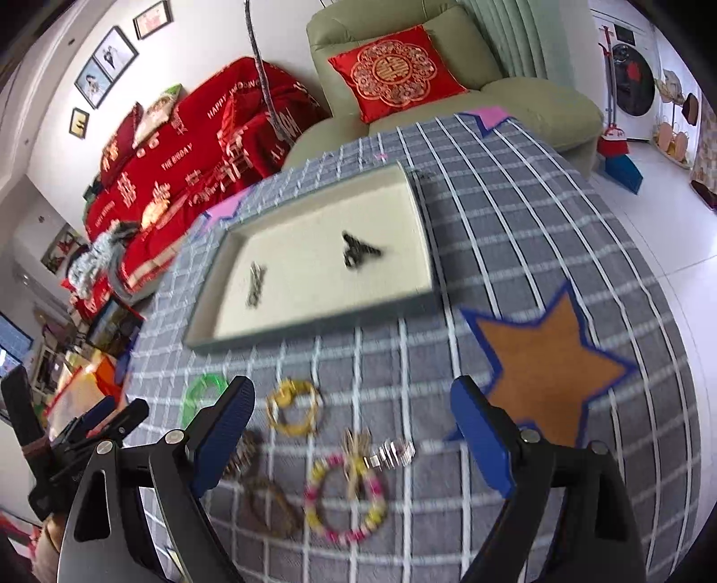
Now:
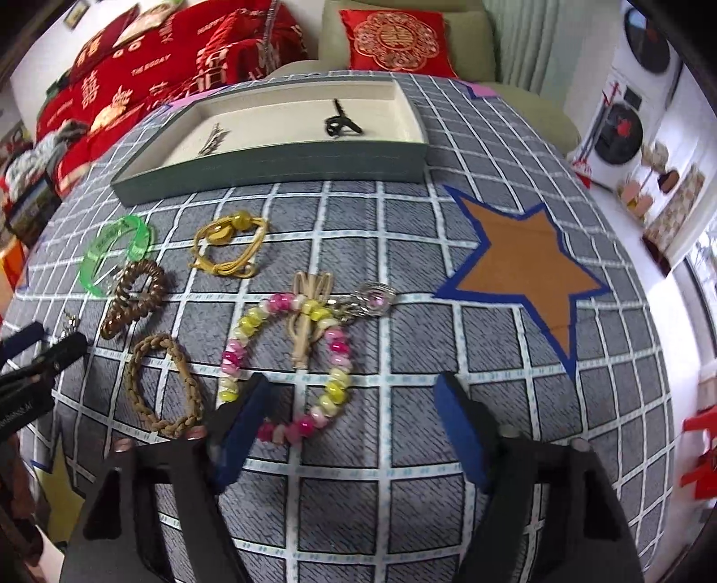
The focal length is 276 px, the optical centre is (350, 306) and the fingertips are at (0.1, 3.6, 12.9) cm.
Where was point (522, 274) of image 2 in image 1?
[532, 398]
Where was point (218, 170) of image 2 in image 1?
[269, 334]
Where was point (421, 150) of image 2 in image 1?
[428, 296]
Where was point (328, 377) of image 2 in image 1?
[371, 508]
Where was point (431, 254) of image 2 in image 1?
[446, 402]
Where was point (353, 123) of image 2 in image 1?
[369, 247]
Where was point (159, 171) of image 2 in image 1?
[219, 341]
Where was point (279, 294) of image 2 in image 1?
[334, 454]
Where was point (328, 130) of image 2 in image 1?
[349, 264]
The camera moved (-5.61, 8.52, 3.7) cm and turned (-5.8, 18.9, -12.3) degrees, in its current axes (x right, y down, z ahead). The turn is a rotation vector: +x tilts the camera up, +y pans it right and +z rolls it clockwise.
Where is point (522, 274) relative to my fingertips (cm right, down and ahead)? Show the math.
Match in image 1: (532, 398)
Lens distortion: large, but it mostly cancels out here
Corrected for the turn = (532, 398) rotated by (5.8, -18.9, 12.3) degrees = (402, 380)
Shift in x = 402 − 522 = -120 px
Pixels from centre = 402 − 350 = 52 px
Depth = (focal length × move right − pixels from centre × move ahead) ÷ shift = (276 × (-5.61) − 52 × 3.7) ÷ (-120) = (-1548.36 − 192.4) ÷ (-120) = -1740.76 ÷ (-120) = 14.5 cm
Right of the camera ≈ 10.5 cm
Down from the camera ≈ -2.0 cm
Offset = (right, down, depth) − fingertips = (10.5, -2.0, 14.5) − (0.1, 3.6, 12.9) = (10.4, -5.6, 1.6) cm
Between the fingers? no
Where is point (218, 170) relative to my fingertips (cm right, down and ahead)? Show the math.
Match in image 1: (269, 334)
Lens distortion: too large to triangulate
Estimated depth ≈ 17.8 cm
Right of the camera ≈ -10.3 cm
Down from the camera ≈ -10.6 cm
Offset = (right, down, depth) − fingertips = (-10.3, -10.6, 17.8) − (0.1, 3.6, 12.9) = (-10.4, -14.2, 4.9) cm
Between the fingers? no
